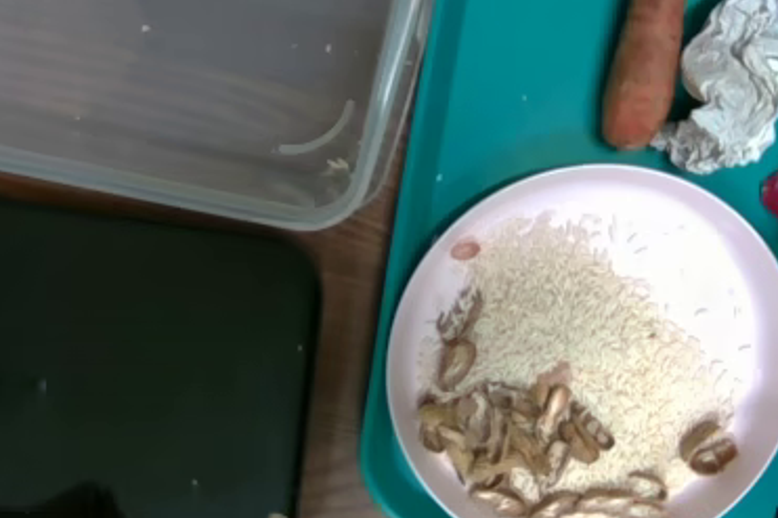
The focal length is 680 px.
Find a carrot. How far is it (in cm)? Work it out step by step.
Position in the image: (642, 78)
Opposite edges: (628, 18), (682, 28)
Size in the image = √((682 − 628)² + (28 − 18)²) = 55 px
Physical size ≈ 2.1 cm
Distance from the camera = focal length × physical size ÷ size in the image = 680 × 2.1 ÷ 55 = 26.0 cm
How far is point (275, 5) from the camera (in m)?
0.290
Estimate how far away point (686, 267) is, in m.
0.310
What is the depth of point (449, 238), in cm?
29.9
